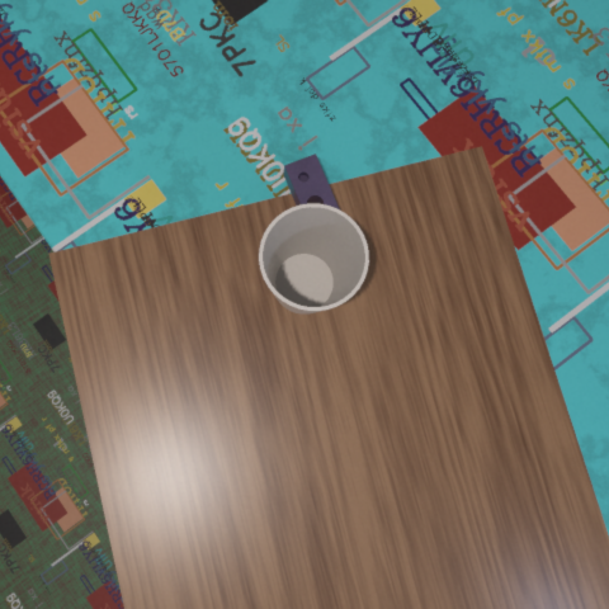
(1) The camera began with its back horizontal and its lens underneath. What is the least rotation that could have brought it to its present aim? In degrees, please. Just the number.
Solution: 10
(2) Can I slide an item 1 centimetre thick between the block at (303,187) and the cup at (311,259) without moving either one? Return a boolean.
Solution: true
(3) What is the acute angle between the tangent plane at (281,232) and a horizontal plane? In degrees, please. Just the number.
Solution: 83
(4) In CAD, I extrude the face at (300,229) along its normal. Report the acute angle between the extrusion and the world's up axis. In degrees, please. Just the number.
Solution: 83
